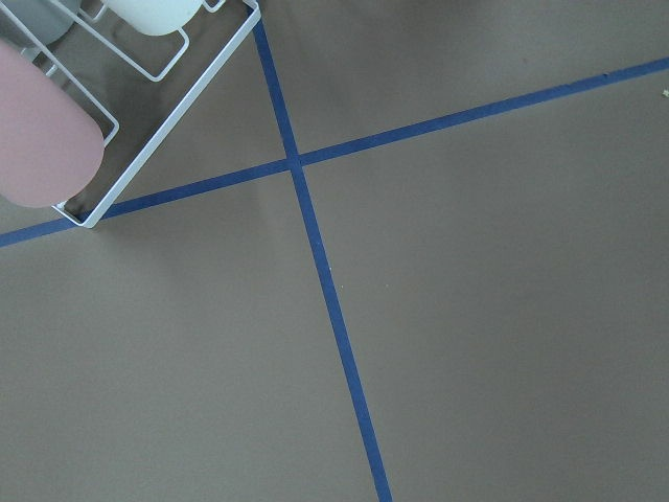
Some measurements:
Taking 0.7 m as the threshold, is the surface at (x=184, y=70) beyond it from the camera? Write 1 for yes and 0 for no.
0
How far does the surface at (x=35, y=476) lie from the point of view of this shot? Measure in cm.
I'd say 37.1 cm.
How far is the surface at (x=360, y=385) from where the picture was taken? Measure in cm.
Depth: 37.8 cm.
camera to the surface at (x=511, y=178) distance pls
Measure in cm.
Looks like 39.3 cm.
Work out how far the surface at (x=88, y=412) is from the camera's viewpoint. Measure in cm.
Somewhere near 37.5 cm.
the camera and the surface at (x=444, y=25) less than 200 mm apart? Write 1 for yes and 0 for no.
0
